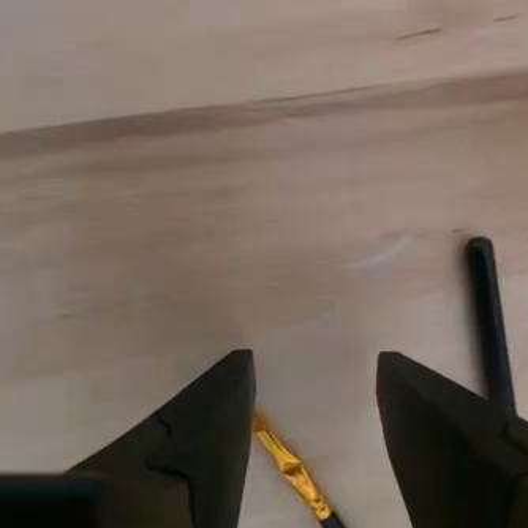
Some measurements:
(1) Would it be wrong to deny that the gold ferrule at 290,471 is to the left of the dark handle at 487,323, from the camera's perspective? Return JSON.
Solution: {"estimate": "yes"}
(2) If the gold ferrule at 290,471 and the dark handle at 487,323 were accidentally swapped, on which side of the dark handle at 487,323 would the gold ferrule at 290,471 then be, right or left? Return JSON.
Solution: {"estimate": "right"}
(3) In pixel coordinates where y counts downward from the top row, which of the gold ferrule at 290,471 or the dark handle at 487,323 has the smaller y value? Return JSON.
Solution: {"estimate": "the dark handle"}
